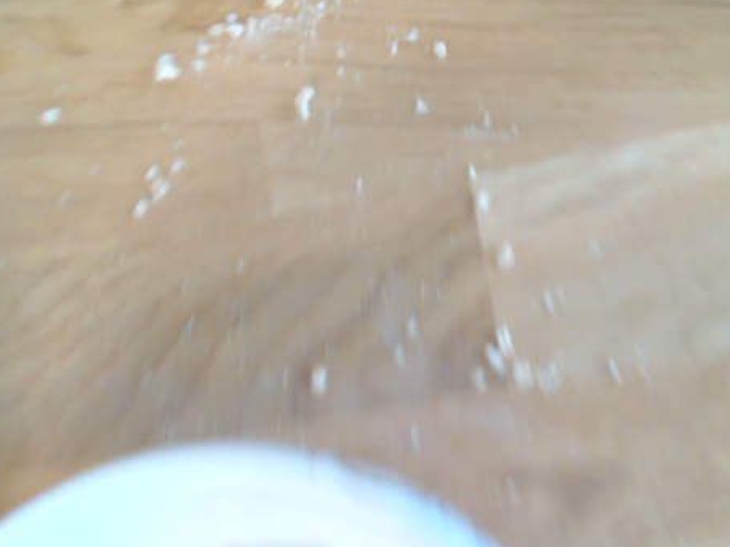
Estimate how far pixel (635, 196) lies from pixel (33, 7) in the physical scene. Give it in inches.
They're about 6.3 inches apart.

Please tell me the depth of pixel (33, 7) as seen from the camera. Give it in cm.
About 26.0 centimeters from the camera.

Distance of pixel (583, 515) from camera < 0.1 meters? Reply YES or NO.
NO.

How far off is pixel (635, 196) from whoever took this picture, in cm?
Maybe 22.6 centimeters.

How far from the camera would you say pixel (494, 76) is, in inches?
Depth: 9.3 inches.

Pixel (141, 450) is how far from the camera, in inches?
It's roughly 9.4 inches from the lens.

